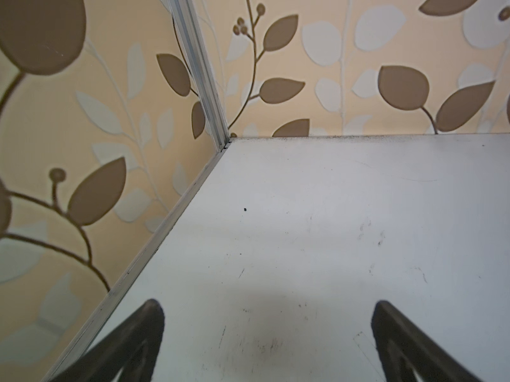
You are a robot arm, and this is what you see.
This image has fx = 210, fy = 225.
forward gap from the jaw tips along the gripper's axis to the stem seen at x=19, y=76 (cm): 20
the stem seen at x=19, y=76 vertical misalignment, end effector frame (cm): 9 up
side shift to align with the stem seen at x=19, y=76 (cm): 26 to the left
